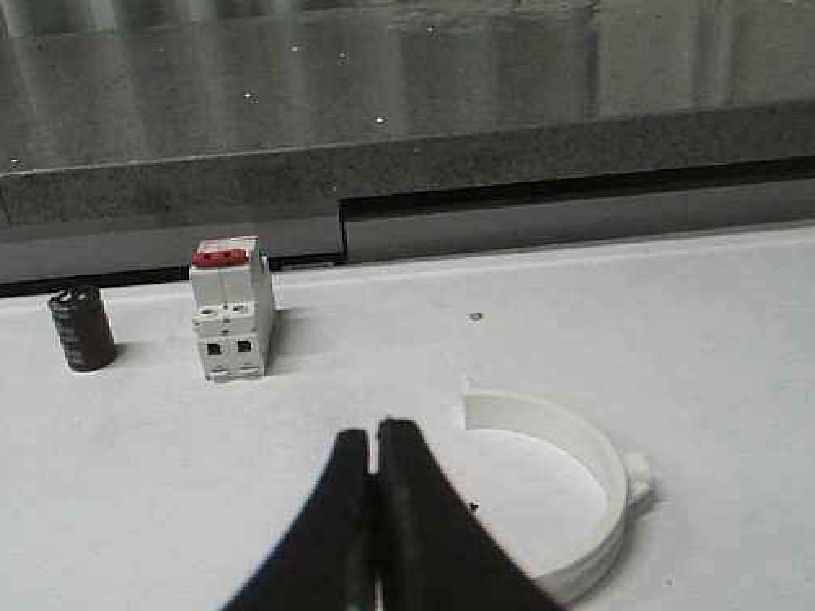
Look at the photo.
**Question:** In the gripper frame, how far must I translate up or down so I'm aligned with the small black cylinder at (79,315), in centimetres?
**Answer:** 12.3 centimetres down

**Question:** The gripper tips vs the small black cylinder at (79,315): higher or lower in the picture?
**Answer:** Lower

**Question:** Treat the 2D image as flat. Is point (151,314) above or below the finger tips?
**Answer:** Above

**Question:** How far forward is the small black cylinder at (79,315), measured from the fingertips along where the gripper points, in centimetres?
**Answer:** Around 33.8 centimetres

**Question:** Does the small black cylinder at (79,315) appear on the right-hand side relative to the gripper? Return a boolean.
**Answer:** False

